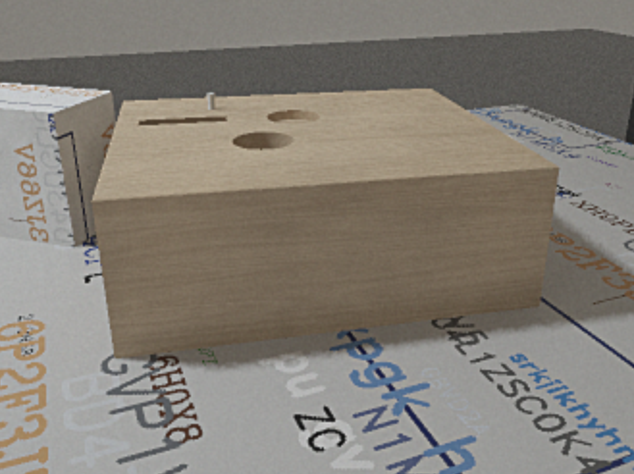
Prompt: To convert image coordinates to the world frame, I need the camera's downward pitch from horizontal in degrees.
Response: About 25°.

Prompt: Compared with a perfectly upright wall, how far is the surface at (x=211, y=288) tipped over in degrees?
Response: About 0°.

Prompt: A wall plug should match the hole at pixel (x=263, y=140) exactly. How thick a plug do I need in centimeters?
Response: About 3.0 cm.

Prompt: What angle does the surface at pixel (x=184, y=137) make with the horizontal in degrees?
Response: About 0°.

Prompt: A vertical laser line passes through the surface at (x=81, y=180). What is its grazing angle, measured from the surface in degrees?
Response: About 0°.

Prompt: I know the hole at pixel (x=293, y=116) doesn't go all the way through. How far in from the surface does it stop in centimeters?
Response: About 0.5 cm.

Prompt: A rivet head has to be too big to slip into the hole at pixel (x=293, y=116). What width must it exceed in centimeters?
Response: About 3.0 cm.

